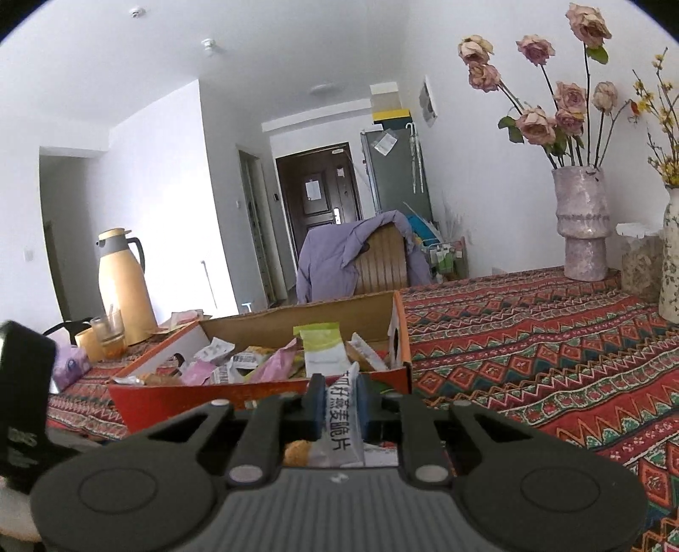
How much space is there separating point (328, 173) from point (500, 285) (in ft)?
14.782

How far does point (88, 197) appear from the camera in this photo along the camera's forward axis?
2.725 meters

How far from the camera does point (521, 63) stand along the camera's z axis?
65.8cm

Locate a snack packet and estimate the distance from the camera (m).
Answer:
(340,429), 0.118 m

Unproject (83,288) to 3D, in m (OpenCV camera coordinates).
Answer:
(-3.298, -0.234, 3.058)

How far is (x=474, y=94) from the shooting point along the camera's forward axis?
1.118 meters

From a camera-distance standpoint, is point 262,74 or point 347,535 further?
point 262,74

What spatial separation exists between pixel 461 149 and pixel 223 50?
2228 millimetres

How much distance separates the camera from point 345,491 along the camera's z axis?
2.01 inches

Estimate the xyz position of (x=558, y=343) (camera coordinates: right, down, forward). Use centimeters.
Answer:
(27.2, 4.6, 32.6)

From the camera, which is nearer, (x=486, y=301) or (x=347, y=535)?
(x=347, y=535)

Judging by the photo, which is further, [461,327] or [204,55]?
[204,55]

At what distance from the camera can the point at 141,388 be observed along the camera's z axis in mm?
264

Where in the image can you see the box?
[191, 402]

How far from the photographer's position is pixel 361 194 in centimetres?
463.1

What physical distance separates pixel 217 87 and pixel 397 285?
310.9 centimetres

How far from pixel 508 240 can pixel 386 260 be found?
568mm

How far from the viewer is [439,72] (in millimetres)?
1474

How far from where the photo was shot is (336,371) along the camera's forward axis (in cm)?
27.7
